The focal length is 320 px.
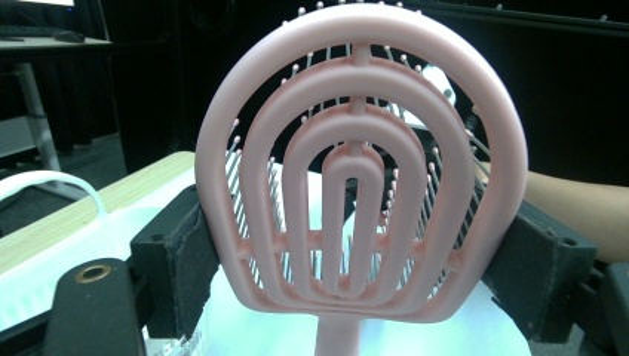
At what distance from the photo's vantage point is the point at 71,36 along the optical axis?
1.17 meters

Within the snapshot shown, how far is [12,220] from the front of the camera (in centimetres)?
138.4

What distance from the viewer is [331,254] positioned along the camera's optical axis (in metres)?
0.09

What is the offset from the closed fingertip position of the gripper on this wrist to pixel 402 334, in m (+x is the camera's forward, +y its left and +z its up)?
(0.199, -0.076, -0.145)

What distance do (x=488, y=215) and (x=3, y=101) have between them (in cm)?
195.3

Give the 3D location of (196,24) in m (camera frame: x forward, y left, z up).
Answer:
(1.452, 0.536, 0.698)

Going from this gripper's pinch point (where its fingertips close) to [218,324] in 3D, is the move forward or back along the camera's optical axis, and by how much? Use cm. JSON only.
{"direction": "forward", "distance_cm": 18.8}

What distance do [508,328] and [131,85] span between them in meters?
1.61

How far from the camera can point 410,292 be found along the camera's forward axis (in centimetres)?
9.2

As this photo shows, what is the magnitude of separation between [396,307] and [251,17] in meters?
1.51

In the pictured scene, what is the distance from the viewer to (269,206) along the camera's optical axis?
81 mm

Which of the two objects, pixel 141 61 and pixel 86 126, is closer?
pixel 141 61

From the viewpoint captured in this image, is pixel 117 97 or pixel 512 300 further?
pixel 117 97

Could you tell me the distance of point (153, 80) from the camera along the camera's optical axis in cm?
143.2

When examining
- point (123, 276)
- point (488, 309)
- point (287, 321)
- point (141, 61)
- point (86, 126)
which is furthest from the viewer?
point (86, 126)

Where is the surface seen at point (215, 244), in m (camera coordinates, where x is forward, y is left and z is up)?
(0.087, 0.027, -0.018)

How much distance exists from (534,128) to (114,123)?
2467 mm

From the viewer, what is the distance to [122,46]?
1.22 meters

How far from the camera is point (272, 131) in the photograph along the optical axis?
0.07 metres

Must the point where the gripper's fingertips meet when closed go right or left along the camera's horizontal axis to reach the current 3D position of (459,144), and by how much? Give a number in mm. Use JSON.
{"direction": "right", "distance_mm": 21}

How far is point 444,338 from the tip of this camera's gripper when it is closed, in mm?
275

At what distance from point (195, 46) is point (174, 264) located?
1.62 metres

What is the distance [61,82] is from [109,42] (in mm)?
861

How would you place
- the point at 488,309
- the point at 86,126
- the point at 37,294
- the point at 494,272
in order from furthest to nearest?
the point at 86,126, the point at 488,309, the point at 37,294, the point at 494,272

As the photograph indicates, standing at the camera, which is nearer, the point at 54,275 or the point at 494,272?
the point at 494,272

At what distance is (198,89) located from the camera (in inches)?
60.73

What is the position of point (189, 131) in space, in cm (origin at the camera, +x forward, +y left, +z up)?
(154.4, 60.3, 22.6)
